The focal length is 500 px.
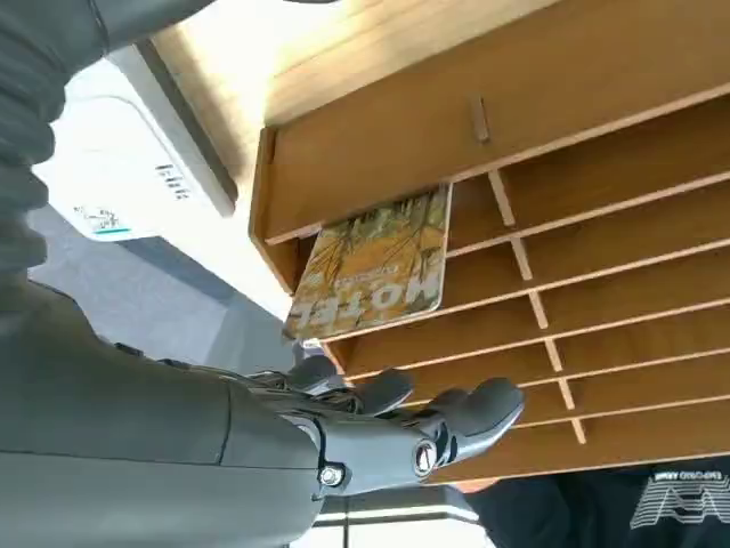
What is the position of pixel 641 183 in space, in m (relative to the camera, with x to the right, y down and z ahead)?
(0.095, -0.031, 0.166)

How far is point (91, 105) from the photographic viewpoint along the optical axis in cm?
19.7

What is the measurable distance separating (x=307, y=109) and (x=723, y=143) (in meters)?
0.17

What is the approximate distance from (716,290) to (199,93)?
0.23 m

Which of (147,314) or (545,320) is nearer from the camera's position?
(545,320)

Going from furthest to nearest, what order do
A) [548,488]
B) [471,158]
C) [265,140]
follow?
[548,488] → [265,140] → [471,158]

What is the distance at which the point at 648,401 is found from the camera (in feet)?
0.71

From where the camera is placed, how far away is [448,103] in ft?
0.62

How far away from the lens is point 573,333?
0.660 ft

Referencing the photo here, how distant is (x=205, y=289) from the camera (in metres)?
1.98

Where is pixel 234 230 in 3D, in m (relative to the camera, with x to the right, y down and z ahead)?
(-0.083, -0.028, 0.316)

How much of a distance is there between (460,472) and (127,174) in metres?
0.22

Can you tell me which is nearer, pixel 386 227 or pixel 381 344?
pixel 386 227

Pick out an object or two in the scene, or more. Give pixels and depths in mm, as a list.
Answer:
- yellow-green printed card [379, 264]: 157 mm

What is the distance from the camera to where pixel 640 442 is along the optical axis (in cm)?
23.3

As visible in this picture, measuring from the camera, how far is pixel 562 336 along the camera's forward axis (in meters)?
0.20

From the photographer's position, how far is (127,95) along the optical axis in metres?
0.19

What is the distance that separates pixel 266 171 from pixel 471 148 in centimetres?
9.9
